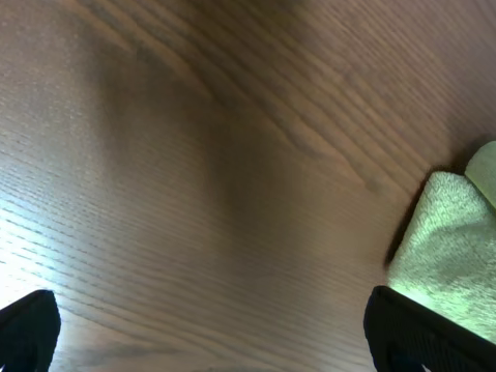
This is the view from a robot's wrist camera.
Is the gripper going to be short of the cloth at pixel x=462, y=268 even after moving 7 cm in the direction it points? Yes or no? yes
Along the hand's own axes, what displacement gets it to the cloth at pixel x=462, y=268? right: 21.1 cm, down: 10.9 cm and forward: 14.5 cm
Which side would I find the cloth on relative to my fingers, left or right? right
